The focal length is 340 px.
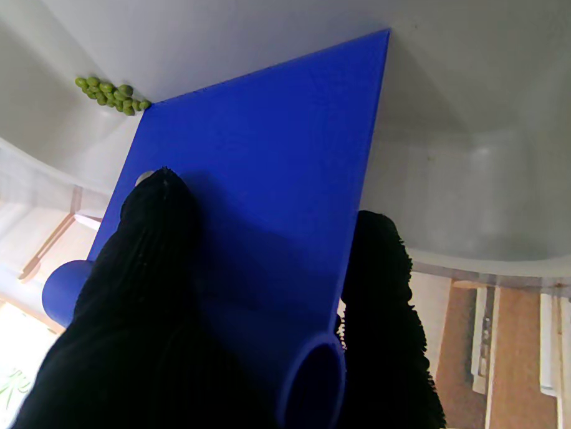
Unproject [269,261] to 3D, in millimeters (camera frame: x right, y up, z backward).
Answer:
(-4, -12, -90)

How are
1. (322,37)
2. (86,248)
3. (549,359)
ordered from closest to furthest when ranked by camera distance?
(322,37)
(549,359)
(86,248)

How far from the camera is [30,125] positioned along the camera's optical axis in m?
0.141

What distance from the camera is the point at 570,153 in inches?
3.93

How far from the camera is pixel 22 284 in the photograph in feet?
1.739

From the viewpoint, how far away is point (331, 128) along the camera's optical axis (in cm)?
9.3

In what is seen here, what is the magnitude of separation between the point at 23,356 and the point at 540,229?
1.800 ft

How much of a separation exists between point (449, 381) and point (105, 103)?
0.939 feet

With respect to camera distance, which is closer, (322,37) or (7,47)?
(322,37)

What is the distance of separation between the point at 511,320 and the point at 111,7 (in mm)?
317

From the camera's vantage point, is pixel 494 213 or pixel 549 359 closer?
pixel 494 213

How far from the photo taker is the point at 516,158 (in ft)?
0.381

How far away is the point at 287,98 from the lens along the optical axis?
0.344 feet

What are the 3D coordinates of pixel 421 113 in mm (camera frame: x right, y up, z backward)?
(44, 33, -120)

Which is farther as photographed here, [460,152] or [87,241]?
[87,241]

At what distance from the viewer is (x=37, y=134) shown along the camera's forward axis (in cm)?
14.4

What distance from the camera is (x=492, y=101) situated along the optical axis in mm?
108

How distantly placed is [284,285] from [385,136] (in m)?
0.077

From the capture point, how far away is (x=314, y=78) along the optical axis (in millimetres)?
102

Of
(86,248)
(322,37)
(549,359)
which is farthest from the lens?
(86,248)

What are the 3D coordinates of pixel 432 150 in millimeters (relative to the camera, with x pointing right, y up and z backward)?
(51, 22, -129)

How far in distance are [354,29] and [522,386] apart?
26.1 centimetres

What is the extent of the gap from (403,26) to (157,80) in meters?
0.092
